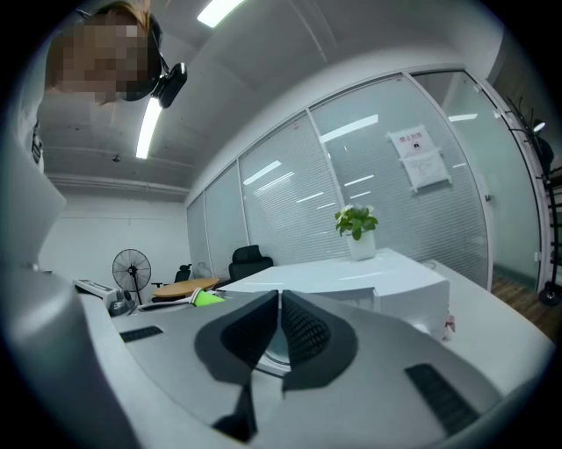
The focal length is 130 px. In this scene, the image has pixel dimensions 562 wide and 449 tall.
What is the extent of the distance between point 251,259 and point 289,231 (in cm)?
47.7

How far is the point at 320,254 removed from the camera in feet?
3.436

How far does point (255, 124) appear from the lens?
149.8cm

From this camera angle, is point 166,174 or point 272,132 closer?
point 272,132

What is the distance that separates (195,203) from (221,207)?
113.5 centimetres

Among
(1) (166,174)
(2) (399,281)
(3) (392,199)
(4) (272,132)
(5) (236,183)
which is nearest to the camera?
(2) (399,281)

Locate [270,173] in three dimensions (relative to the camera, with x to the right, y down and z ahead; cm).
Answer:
(-13.1, -54.8, 134.9)

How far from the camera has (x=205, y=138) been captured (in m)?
2.286

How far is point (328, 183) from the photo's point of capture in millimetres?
1015

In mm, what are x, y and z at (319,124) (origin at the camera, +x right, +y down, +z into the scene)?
(341, -946, 1055)

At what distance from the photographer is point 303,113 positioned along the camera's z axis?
1.137m

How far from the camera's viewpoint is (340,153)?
962mm

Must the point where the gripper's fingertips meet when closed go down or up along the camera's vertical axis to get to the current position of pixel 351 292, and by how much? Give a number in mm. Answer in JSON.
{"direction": "down", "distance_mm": 44}

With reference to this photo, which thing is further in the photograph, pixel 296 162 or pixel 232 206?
pixel 232 206

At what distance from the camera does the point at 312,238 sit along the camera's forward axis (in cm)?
108.7

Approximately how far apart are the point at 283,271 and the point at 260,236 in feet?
3.403

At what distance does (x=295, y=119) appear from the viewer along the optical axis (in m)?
1.193

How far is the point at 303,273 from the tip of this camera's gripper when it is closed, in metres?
0.238

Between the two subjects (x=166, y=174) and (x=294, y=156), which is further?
(x=166, y=174)

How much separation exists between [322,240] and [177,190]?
3283 mm

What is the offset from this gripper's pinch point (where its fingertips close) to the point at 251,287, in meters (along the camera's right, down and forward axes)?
(-0.065, 0.090, 0.174)

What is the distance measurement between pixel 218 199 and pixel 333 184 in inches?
66.75

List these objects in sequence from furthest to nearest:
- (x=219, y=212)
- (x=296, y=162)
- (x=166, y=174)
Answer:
(x=166, y=174), (x=219, y=212), (x=296, y=162)

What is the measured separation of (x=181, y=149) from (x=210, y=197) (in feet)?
5.457

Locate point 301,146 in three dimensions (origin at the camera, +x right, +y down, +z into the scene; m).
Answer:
(0.177, -0.759, 1.157)

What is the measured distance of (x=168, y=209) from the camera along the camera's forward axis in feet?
8.407

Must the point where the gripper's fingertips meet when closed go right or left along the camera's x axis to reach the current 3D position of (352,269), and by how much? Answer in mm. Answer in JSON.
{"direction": "right", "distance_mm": 152}
